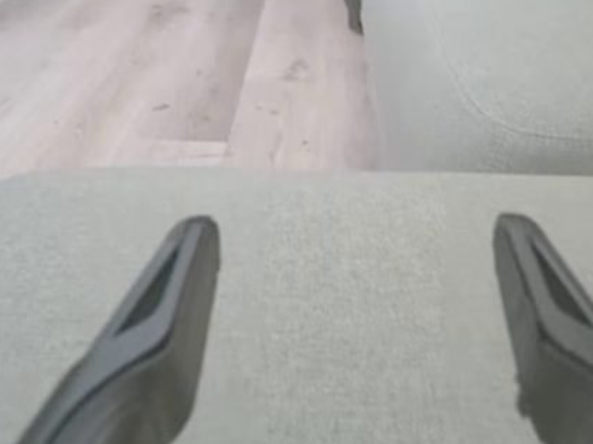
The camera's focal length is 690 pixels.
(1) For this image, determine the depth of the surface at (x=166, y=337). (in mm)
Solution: About 83 millimetres.
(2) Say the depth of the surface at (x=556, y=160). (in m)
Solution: About 0.566 metres.
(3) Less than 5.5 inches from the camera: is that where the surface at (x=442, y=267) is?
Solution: No.
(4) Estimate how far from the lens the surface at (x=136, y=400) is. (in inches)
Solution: About 3.1 inches.
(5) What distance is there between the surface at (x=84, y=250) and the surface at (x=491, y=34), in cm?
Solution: About 53.4 centimetres.
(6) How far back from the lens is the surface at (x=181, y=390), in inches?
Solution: About 3.4 inches.
